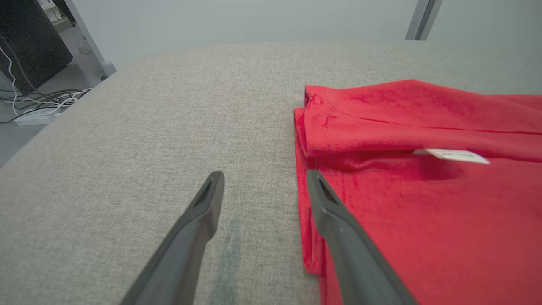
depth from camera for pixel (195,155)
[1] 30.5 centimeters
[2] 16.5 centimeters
2
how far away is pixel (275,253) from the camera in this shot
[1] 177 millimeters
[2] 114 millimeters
2
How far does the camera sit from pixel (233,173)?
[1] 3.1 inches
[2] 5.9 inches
2
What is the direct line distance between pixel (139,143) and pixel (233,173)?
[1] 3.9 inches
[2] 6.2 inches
1
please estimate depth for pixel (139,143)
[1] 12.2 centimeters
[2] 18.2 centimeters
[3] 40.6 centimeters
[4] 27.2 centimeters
2
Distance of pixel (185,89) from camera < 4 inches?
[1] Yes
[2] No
2
